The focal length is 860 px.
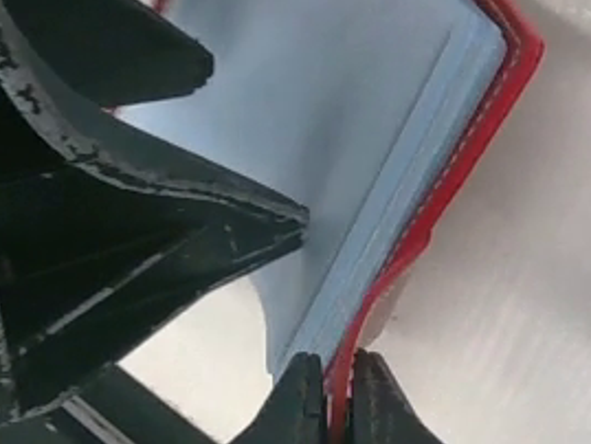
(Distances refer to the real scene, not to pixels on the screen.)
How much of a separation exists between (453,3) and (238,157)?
2.99 inches

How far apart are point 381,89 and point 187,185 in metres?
0.064

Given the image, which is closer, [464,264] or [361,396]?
[361,396]

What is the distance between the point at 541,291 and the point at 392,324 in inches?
1.75

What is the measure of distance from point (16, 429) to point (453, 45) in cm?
23.3

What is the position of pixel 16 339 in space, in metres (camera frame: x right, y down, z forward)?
(-0.052, 0.022, 0.161)

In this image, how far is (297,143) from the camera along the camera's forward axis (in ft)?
0.746

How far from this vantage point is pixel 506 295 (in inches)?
8.37

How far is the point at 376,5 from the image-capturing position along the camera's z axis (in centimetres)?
21.4

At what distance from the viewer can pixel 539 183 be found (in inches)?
8.07

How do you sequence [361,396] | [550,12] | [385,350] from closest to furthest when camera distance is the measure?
[361,396]
[550,12]
[385,350]

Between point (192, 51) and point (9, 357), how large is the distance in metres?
0.103

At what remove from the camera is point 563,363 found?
0.672ft

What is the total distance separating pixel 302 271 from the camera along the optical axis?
20.5 cm

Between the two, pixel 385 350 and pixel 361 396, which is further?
pixel 385 350

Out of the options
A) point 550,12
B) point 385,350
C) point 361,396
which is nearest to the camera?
point 361,396

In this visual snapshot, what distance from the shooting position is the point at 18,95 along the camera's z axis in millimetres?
121

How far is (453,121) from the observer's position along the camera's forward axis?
18.1 cm

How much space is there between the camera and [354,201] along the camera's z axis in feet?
0.657

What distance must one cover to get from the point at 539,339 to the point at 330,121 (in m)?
0.076

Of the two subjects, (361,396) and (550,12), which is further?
(550,12)

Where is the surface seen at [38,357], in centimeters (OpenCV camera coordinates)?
(-4.9, 2.6, 16.7)

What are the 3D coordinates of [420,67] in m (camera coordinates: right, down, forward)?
(0.029, -0.036, 0.199)
